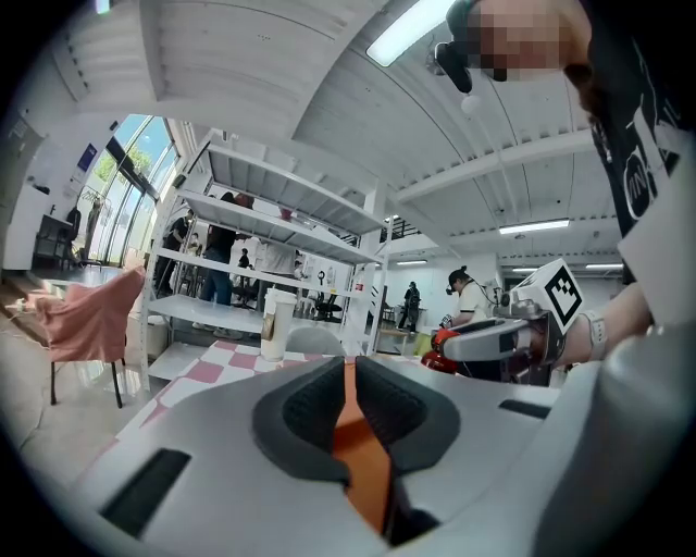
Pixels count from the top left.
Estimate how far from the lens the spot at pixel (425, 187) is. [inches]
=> 83.4
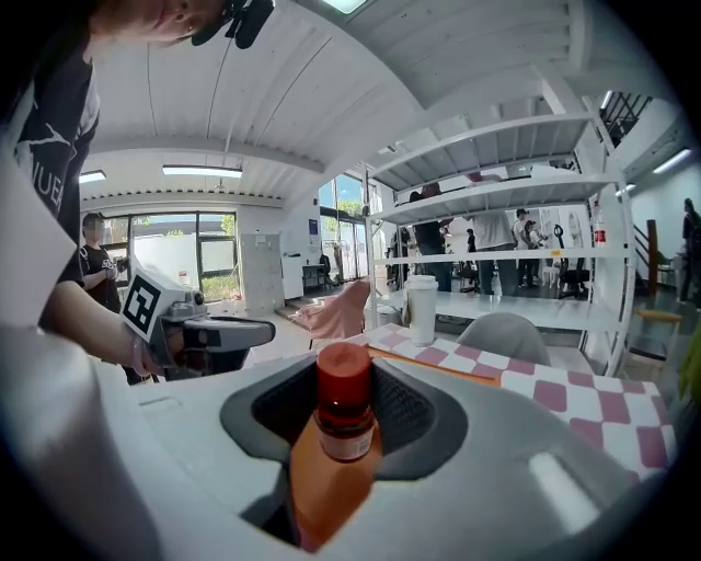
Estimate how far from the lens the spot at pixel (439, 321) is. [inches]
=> 65.1
